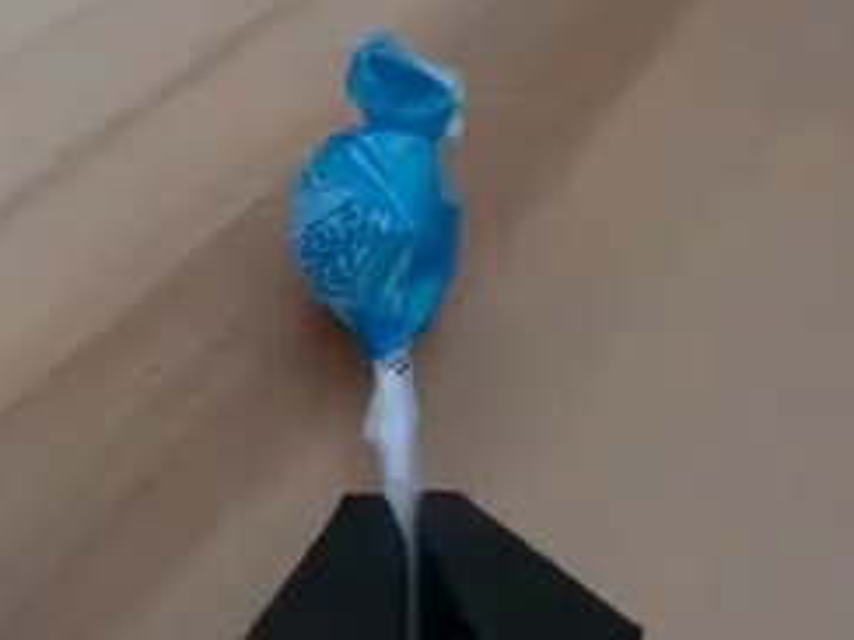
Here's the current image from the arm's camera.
Measured along its longest side, the crinkled blue wrapper is about 3.5 cm.
The crinkled blue wrapper is approximately 1.6 cm in width.
Measured from the camera, the crinkled blue wrapper is 11.4 cm away.
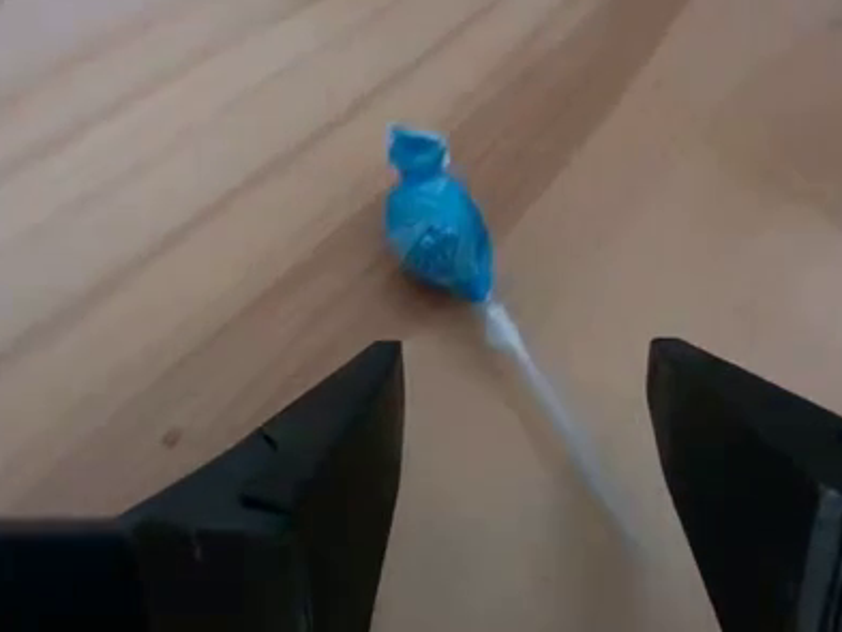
Measured from the camera, the crinkled blue wrapper is 12.8 cm away.
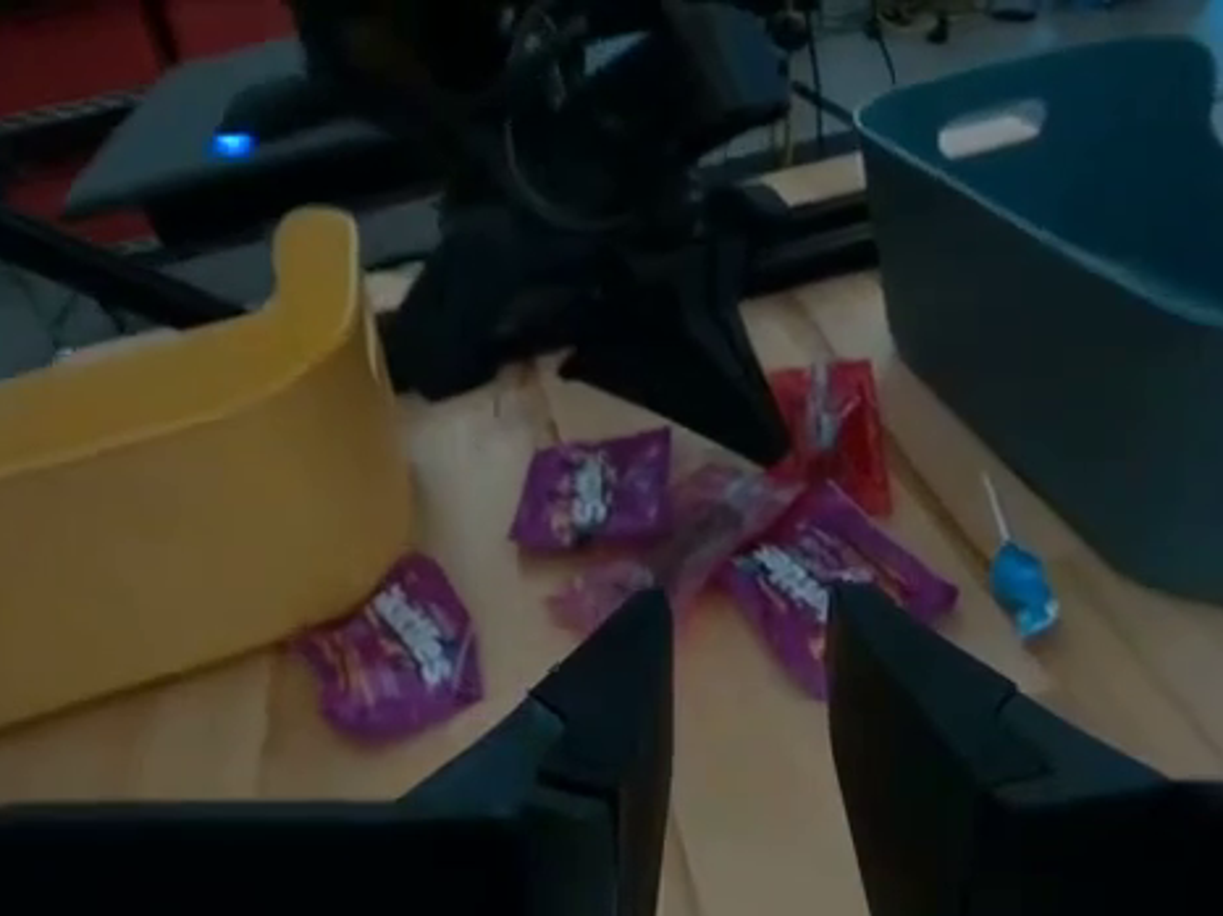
Measured from the camera, the yellow bin is 27.9 cm away.
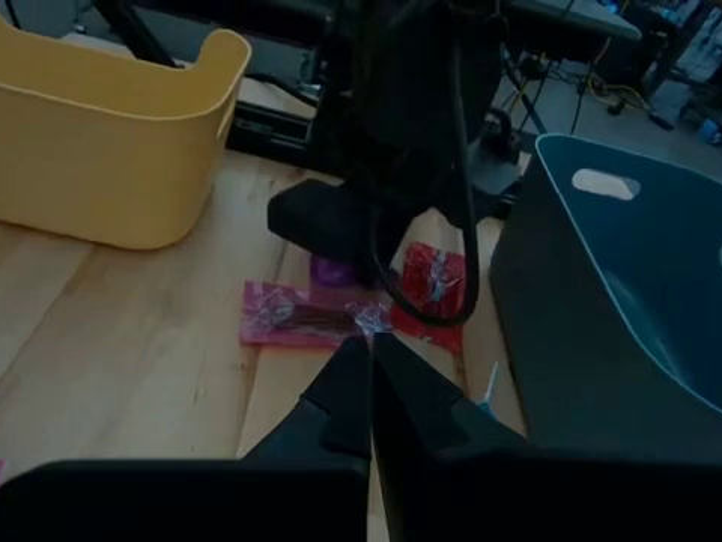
Measured from the camera, the pale pink packet @ (295,316) is 34.5 cm away.
